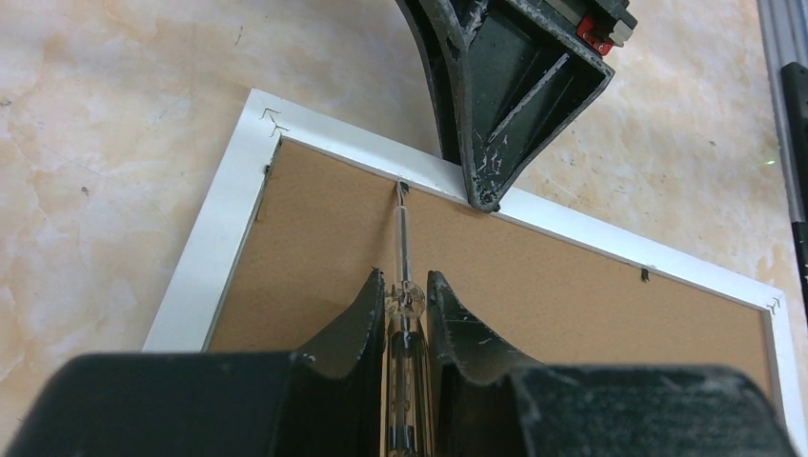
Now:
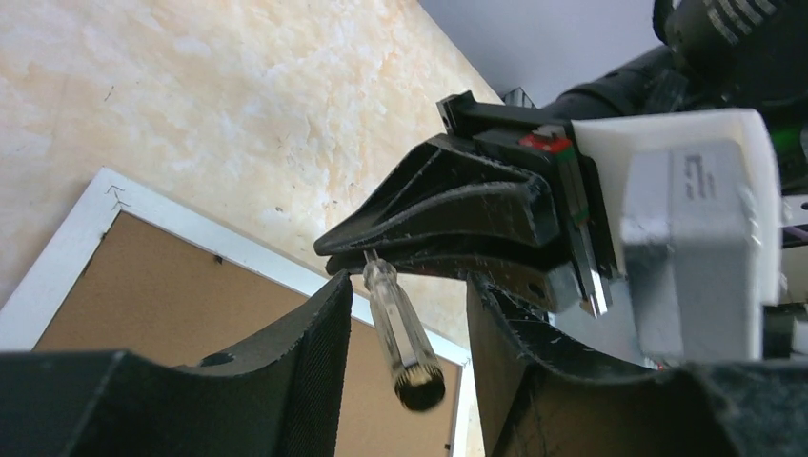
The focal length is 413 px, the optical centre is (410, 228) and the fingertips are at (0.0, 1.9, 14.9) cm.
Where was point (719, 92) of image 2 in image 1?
out of view
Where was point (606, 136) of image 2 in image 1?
out of view
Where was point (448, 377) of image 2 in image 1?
[747, 326]
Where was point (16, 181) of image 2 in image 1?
[164, 151]
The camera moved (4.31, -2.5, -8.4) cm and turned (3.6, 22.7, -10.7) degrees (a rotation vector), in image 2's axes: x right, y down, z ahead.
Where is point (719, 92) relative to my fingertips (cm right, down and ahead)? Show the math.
Same point in image 1: out of view, so can't triangulate
Estimated depth ≈ 15.0 cm
Right of the camera ≈ 11.4 cm
Down from the camera ≈ -5.0 cm
From the fingertips = (right, down, depth) − fingertips = (11.4, -5.0, 15.0) − (0.0, 1.9, 14.9) = (11.4, -6.9, 0.1) cm
Between the fingers? no
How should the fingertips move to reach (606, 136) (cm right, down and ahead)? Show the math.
Same point in image 1: out of view, so can't triangulate
Estimated depth ≈ 12.9 cm
Right of the camera = (x − centre x) × depth ÷ focal length = (606 − 410) × 12.9 ÷ 413 = 6.1 cm
Down from the camera = (y − centre y) × depth ÷ focal length = (136 − 228) × 12.9 ÷ 413 = -2.9 cm
From the fingertips = (right, down, depth) − fingertips = (6.1, -2.9, 12.9) − (0.0, 1.9, 14.9) = (6.1, -4.8, -2.0) cm
Between the fingers? no
